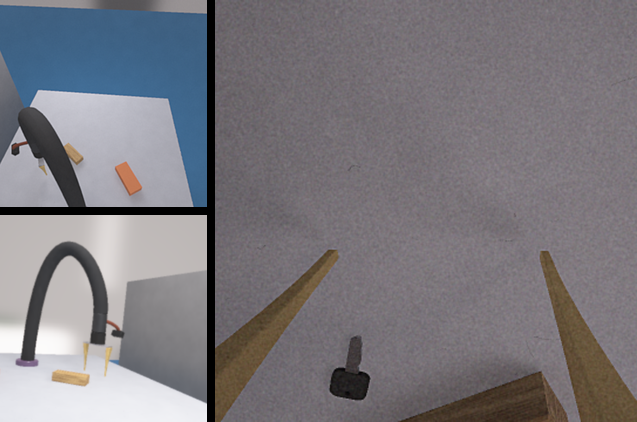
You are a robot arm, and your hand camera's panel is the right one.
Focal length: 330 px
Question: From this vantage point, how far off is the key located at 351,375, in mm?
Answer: 218 millimetres or so.

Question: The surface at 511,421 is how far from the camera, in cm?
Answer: About 18.1 centimetres from the camera.

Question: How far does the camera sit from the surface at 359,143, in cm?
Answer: 16.1 centimetres or so.

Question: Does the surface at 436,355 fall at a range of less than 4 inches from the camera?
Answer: No

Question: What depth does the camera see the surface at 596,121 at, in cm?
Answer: Somewhere near 13.6 centimetres.

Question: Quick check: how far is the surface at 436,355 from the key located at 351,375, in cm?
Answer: Around 5.6 centimetres, point to point.

